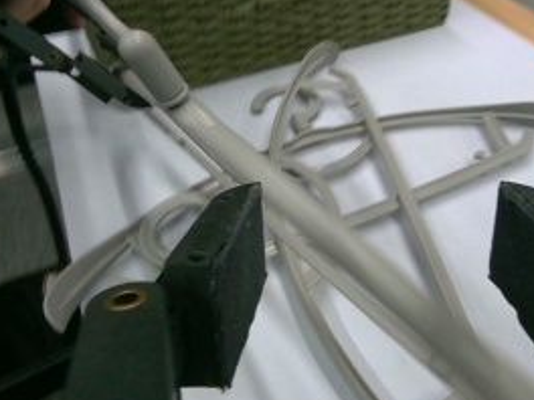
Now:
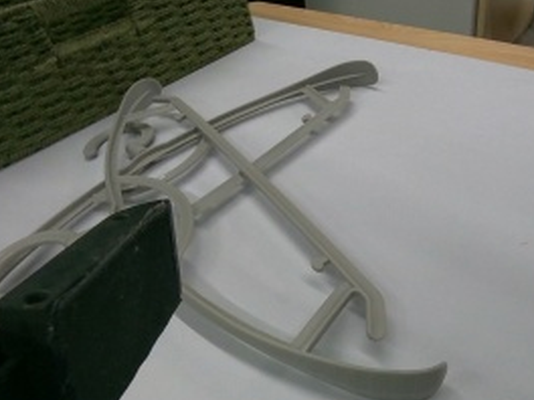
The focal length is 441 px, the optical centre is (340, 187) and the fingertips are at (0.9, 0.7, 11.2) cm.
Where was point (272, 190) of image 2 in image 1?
[422, 228]
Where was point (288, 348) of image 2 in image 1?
out of view
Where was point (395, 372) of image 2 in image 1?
out of view
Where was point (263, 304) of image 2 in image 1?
[385, 360]
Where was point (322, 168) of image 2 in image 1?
[479, 218]
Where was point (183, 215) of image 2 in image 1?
[332, 224]
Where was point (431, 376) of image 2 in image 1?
out of view
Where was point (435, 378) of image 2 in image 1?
out of view
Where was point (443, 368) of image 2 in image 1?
out of view
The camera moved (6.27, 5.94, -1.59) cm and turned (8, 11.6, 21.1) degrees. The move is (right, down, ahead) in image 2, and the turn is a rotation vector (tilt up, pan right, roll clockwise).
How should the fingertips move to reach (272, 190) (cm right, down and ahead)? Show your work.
Match in image 1: (422, 228)
Lens distortion: small
With the camera's turn undone = (422, 228) rotated by (-8, -11.6, -21.1) degrees = (355, 272)
Parallax in x = 355 - 272 = 83 px
Pixels from centre = 355 - 340 = 15 px
Depth = (focal length × move right - pixels from centre × move ahead) / parallax = (441 × 6.27 - 15 × (-1.59)) / 83 = (2765.07 - (-23.85)) / 83 = 2788.92 / 83 = 33.6 cm
Right of the camera = (x - centre x) × depth / focal length = (272 - 340) × 33.6 / 441 = -5.2 cm
Down from the camera = (y - centre y) × depth / focal length = (190 - 187) × 33.6 / 441 = 0.2 cm
Offset = (right, down, depth) - fingertips = (-5.2, 0.2, 33.6) - (0.9, 0.7, 11.2) = (-6.1, -0.5, 22.4) cm
If I closed now, would that point be between the fingertips? no
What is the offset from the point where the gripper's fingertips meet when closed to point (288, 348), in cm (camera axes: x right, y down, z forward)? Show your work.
Match in image 1: out of view, so can't triangulate
Depth ≈ 22.3 cm
Right of the camera = (x - centre x) × depth / focal length = (288 - 340) × 22.3 / 441 = -2.6 cm
Down from the camera = (y - centre y) × depth / focal length = (348 - 187) × 22.3 / 441 = 8.1 cm
Offset = (right, down, depth) - fingertips = (-2.6, 8.1, 22.3) - (0.9, 0.7, 11.2) = (-3.5, 7.4, 11.1) cm
If I closed now, would that point be between the fingertips? no
